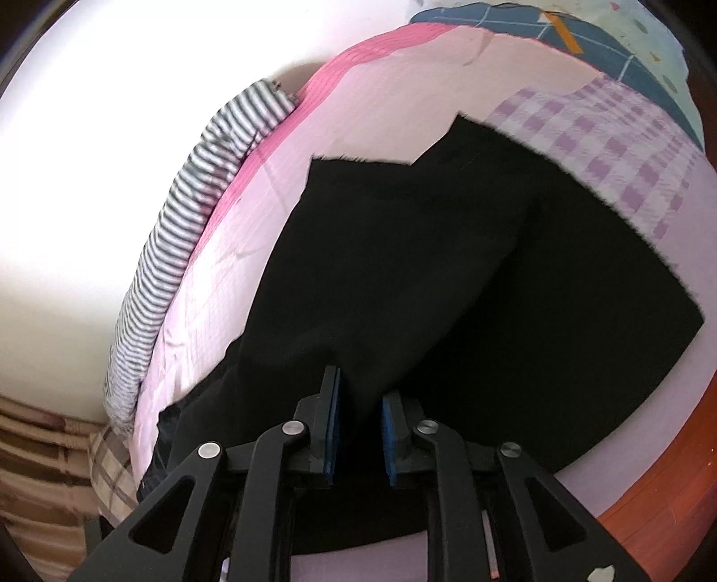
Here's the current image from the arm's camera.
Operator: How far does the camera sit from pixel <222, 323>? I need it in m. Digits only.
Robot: 0.279
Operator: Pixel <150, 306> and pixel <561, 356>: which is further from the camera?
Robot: pixel <150, 306>
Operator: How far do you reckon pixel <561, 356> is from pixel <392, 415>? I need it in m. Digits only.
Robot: 0.072
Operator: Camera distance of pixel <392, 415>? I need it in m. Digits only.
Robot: 0.087
